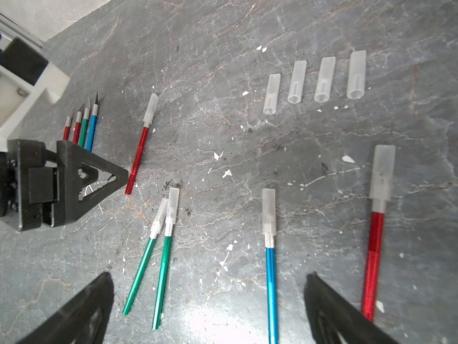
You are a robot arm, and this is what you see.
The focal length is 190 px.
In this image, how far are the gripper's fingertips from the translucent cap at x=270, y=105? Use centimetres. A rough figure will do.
17 cm

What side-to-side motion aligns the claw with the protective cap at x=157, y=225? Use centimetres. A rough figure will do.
Left: 7 cm

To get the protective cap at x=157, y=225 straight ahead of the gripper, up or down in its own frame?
Down

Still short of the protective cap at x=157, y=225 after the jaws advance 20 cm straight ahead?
No

